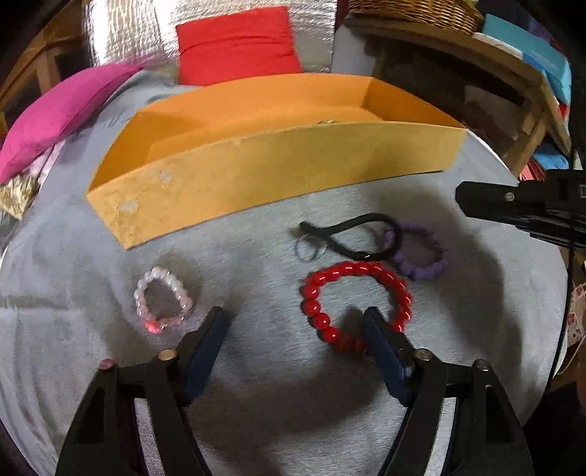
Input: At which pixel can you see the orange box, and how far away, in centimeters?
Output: column 278, row 164, 14 cm
